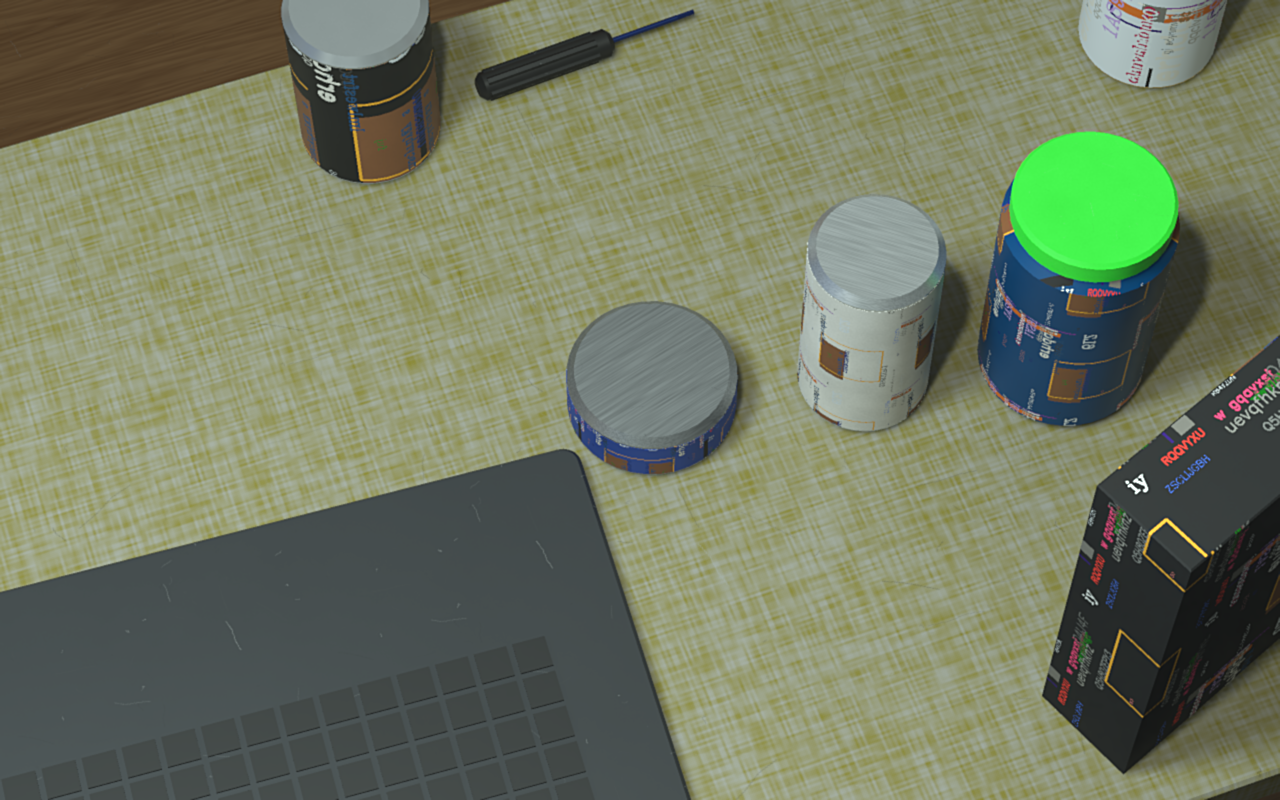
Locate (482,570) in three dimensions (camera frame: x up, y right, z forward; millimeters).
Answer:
(-83, -76, 1494)

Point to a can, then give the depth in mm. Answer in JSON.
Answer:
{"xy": [651, 387], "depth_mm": 1518}

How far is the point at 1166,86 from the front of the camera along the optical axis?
1.65 metres

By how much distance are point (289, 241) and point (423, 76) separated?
0.377 feet

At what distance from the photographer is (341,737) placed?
1.45m

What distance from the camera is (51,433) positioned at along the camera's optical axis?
1547 mm

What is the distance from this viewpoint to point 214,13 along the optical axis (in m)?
2.66

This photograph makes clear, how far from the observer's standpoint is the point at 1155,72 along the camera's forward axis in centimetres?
163.5

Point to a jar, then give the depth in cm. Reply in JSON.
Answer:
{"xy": [1077, 277], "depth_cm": 143.0}

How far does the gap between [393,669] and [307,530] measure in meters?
0.09

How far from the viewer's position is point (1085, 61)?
1661mm

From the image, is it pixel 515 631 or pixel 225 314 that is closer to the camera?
pixel 515 631

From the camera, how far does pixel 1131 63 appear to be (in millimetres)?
1632

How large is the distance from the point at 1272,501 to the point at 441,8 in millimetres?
1494

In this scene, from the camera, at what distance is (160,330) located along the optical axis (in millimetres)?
1577

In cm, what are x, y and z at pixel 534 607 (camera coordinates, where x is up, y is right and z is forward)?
(-10.0, -5.1, 148.4)

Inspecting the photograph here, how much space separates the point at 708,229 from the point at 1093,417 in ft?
0.74
